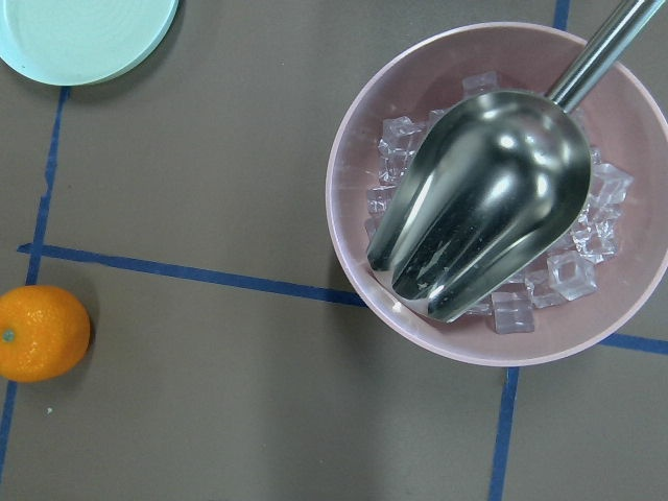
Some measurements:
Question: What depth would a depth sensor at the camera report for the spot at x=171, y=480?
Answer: 39 centimeters

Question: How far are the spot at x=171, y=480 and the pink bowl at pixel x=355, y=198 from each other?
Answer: 27 centimeters

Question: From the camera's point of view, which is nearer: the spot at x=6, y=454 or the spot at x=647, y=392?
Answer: the spot at x=647, y=392

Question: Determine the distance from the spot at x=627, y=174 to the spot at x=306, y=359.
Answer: 26 centimeters

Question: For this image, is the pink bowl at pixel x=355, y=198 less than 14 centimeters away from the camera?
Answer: no

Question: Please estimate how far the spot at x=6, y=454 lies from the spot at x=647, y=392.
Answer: 52 centimeters

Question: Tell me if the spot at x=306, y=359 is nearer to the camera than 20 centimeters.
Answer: no

